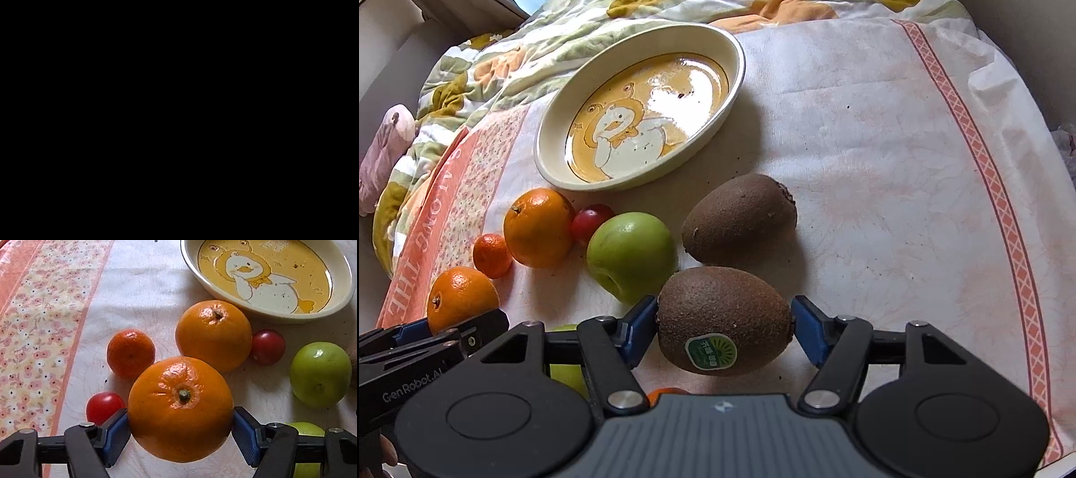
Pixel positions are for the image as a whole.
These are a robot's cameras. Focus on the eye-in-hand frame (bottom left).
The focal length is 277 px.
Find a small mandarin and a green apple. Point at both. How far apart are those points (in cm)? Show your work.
Small mandarin: pixel (131, 353), depth: about 21.0 cm
Green apple: pixel (321, 374), depth: about 18.5 cm
Offset across the image: about 14.3 cm
Depth offset = 21.0 - 18.5 = 2.5 cm
Total distance = sqrt(offset across the image^2 + depth offset^2) = sqrt(14.3^2 + 2.5^2) = 14.5 cm
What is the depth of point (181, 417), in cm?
12.0
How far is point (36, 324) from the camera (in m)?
0.26
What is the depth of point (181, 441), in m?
0.12
